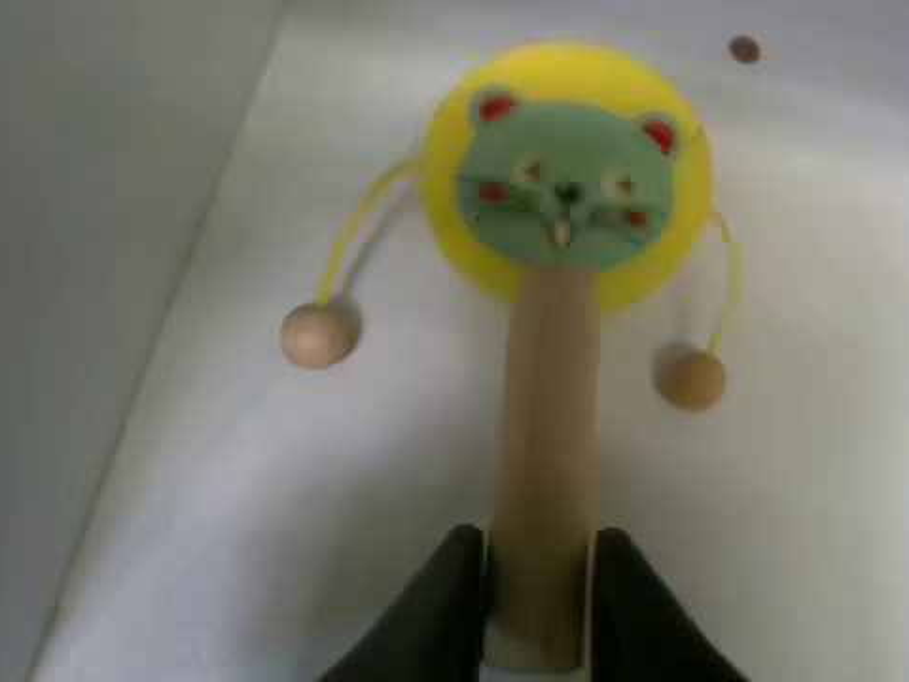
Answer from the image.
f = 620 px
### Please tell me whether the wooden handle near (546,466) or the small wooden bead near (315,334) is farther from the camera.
the small wooden bead

